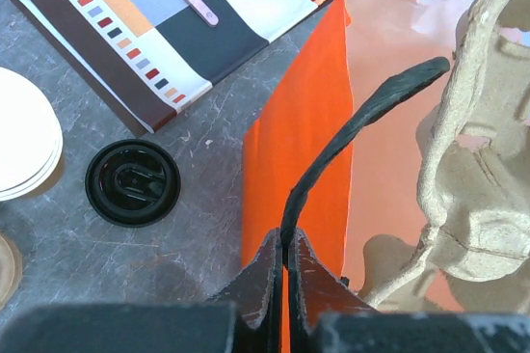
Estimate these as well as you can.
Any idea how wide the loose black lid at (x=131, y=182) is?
0.088 m
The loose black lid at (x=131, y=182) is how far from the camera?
0.366 m
